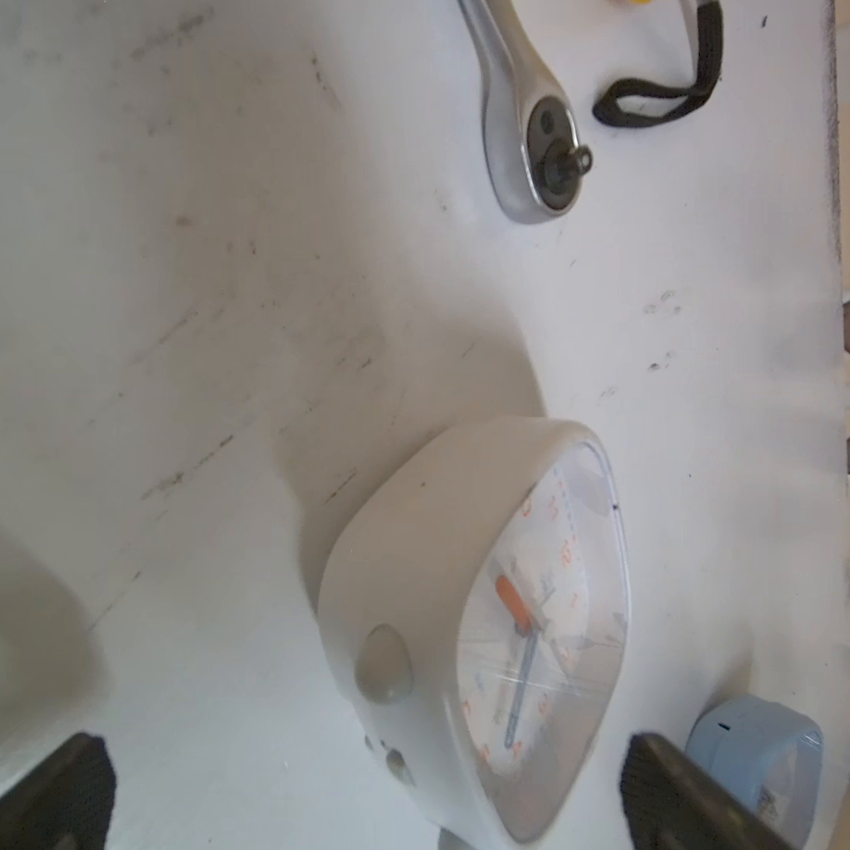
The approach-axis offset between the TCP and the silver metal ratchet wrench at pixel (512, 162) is 10.4 cm.
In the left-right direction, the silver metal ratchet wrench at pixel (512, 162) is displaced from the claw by 4.0 cm to the right.
